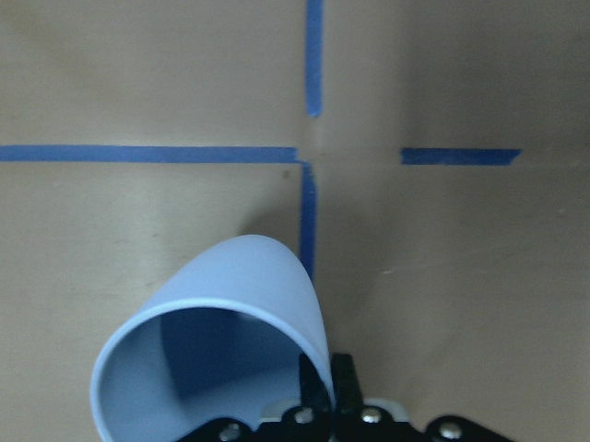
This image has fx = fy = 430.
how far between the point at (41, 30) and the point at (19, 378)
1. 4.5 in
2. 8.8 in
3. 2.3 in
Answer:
2
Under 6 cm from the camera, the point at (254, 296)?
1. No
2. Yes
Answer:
1
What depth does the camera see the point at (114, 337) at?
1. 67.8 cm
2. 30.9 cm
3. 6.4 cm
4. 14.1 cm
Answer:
4
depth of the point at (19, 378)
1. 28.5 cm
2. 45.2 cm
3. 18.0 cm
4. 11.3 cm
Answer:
1
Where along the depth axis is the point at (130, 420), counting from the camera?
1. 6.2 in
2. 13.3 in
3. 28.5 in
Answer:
1
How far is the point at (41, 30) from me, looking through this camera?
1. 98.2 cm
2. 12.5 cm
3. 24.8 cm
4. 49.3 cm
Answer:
3
